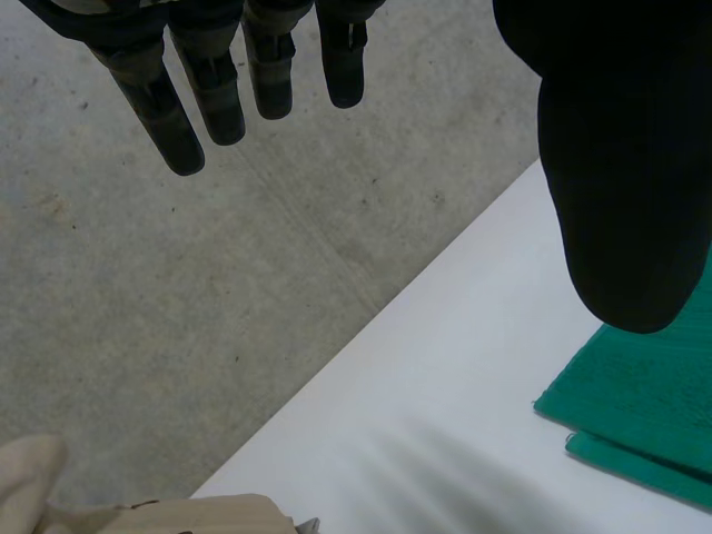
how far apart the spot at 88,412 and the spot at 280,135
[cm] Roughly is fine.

Estimated: 47cm.

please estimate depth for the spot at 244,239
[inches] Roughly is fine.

The depth is 25in.

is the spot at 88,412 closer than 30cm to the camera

no

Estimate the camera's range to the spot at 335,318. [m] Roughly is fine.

Estimated at 0.69m.

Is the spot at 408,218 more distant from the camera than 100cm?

no

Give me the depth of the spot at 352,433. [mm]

The depth is 460mm.

